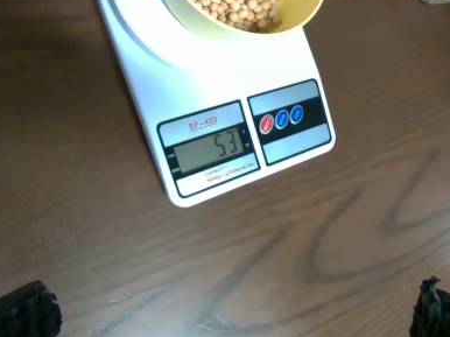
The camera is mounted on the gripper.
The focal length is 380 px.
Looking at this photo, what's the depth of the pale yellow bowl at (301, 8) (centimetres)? 25.9 cm.
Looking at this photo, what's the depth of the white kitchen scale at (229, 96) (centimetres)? 28.2 cm.
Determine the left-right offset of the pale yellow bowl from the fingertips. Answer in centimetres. 4.3 cm right.
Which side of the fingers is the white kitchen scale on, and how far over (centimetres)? 0.7 cm left.
